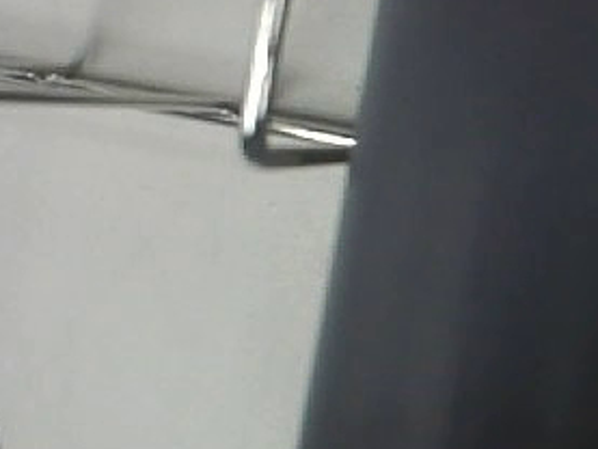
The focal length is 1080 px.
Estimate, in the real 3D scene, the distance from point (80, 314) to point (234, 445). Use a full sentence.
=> From point (80, 314) to point (234, 445) it is 0.038 metres.
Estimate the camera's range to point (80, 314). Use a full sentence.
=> From where the picture was taken, point (80, 314) is about 0.209 metres away.
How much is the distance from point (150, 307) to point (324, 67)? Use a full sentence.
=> The straight-line distance between point (150, 307) and point (324, 67) is 0.056 metres.
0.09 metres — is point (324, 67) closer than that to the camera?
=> nope
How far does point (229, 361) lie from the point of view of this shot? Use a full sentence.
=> The camera sees point (229, 361) at a depth of 0.200 metres.
